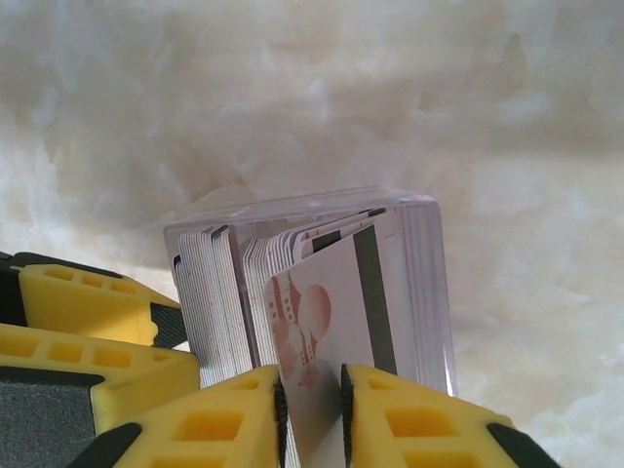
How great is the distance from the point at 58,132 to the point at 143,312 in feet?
0.424

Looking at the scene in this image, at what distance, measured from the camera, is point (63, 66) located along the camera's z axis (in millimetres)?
202

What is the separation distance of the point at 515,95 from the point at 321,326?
0.115 m

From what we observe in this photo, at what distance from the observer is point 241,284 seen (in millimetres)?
128

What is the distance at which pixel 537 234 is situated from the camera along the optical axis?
0.147 meters

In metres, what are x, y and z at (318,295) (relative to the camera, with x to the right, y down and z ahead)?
(0.001, 0.014, 0.092)

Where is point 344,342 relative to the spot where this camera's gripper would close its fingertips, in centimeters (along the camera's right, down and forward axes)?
(0.8, -0.8, 0.6)

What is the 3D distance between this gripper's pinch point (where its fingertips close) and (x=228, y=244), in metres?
0.054

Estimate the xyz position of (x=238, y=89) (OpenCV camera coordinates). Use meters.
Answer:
(-0.034, -0.068, 0.174)

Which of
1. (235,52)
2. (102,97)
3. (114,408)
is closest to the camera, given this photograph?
(114,408)

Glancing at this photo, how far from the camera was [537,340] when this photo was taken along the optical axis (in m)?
0.154

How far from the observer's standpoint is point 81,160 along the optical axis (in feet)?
0.687

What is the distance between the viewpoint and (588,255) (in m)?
0.143

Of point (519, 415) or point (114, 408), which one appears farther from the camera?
point (519, 415)

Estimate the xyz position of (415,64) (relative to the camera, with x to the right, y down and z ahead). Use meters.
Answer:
(0.041, -0.068, 0.150)

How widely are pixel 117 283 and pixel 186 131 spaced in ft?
0.257

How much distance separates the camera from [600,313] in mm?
145

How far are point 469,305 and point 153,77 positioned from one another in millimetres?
181

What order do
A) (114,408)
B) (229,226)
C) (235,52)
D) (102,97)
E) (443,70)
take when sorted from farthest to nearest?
(102,97) > (235,52) > (443,70) > (229,226) > (114,408)

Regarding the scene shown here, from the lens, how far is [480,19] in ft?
0.460

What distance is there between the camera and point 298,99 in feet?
0.546

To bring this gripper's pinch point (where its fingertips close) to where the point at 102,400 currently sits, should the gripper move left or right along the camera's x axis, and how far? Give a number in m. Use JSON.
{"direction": "left", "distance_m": 0.052}

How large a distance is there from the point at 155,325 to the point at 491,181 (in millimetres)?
146

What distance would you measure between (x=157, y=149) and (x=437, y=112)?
0.134 metres

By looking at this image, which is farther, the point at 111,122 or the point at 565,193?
the point at 111,122

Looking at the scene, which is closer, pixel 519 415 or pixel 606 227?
pixel 606 227

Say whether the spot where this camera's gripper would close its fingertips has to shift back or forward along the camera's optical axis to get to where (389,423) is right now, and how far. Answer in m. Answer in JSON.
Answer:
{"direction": "back", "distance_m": 0.024}
